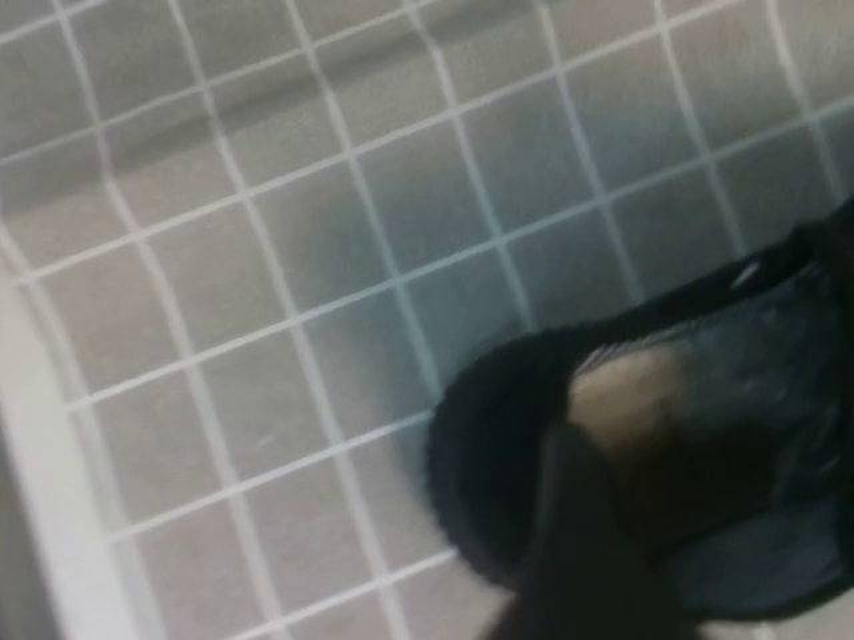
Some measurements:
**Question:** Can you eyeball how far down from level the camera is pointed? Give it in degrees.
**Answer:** 86

